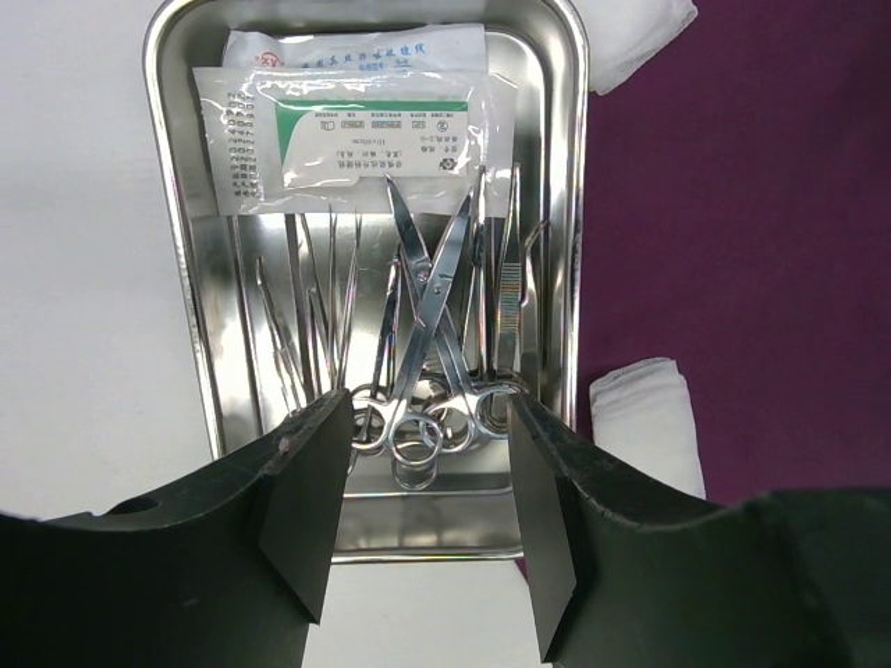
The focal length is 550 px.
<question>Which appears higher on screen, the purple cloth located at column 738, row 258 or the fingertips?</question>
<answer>In the frame, the purple cloth located at column 738, row 258 appears higher than the fingertips.</answer>
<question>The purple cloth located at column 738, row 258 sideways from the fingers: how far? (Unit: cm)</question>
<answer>14.4 centimetres to the right, roughly.</answer>
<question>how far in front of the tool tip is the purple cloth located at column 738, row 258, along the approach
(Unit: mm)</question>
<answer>The purple cloth located at column 738, row 258 is 111 millimetres ahead.</answer>
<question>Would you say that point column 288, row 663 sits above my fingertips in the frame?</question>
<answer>No.</answer>
